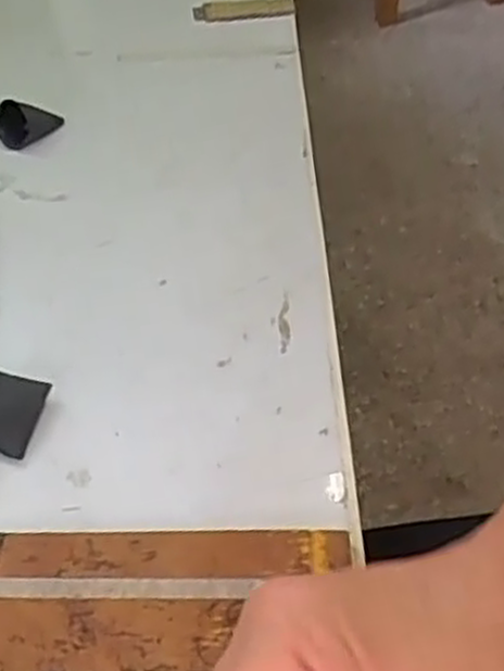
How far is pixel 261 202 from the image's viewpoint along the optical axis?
54.8 cm

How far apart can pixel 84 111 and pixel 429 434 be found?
2.917 feet

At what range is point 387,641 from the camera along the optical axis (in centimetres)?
22.1

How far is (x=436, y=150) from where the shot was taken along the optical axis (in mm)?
1806

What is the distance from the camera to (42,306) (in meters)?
0.494

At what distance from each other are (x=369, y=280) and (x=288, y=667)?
1.342 meters

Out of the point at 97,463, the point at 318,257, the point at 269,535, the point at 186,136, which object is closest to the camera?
the point at 269,535

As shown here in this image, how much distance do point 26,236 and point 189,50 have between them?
8.48 inches

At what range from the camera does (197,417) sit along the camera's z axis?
1.434 feet

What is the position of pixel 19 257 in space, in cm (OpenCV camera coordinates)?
(-14.1, -4.6, 52.0)

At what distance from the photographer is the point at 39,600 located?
360 mm

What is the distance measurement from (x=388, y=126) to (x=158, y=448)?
5.034ft

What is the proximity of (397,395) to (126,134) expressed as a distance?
0.895 meters

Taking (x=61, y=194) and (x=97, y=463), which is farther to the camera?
(x=61, y=194)

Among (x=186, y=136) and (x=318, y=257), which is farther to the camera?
(x=186, y=136)

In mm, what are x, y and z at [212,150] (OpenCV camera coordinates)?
(-27, -120, 580)

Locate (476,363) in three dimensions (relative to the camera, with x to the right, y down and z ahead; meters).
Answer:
(0.360, 0.048, 1.430)

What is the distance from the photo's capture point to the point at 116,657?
13.53 inches

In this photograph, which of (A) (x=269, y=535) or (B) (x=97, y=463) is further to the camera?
(B) (x=97, y=463)

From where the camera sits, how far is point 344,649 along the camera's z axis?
220 mm

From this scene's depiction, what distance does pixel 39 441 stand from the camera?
42.7 cm

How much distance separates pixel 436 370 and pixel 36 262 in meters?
1.007

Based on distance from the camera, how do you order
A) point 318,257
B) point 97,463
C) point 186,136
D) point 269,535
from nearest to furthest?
point 269,535 → point 97,463 → point 318,257 → point 186,136
